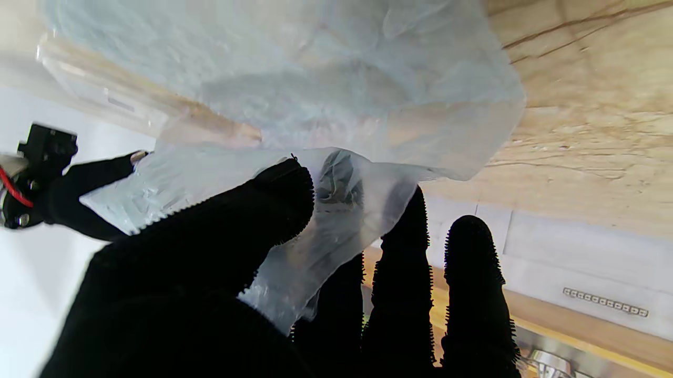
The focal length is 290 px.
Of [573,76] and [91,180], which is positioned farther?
[91,180]

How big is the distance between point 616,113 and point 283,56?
0.164 meters

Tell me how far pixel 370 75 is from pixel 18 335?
6.558ft

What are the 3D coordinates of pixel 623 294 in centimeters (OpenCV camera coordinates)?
(35.0, 11.4, 33.5)

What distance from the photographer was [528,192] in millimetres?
301

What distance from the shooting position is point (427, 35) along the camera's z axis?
0.111m

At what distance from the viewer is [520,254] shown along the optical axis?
41.4 centimetres

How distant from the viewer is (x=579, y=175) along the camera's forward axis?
0.213 m

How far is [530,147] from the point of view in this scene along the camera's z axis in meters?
0.191

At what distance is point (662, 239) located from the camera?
0.321 metres

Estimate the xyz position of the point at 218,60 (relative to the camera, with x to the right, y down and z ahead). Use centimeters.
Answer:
(-7.5, -9.5, 19.6)

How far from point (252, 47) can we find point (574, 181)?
25.9 centimetres

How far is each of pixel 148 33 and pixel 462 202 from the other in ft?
1.492

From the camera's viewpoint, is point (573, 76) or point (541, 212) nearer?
point (573, 76)

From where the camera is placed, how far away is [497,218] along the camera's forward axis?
44.5 centimetres

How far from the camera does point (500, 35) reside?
105 millimetres

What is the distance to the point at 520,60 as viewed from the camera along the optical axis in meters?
0.114

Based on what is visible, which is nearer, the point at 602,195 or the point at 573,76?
the point at 573,76

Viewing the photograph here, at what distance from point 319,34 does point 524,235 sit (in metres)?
0.425

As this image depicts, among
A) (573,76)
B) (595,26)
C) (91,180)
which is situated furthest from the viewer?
(91,180)

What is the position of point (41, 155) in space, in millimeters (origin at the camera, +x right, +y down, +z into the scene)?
(-300, -45, 295)

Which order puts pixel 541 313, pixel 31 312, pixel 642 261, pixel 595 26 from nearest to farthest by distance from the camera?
pixel 595 26 → pixel 642 261 → pixel 541 313 → pixel 31 312

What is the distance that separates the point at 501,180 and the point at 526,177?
0.099 feet
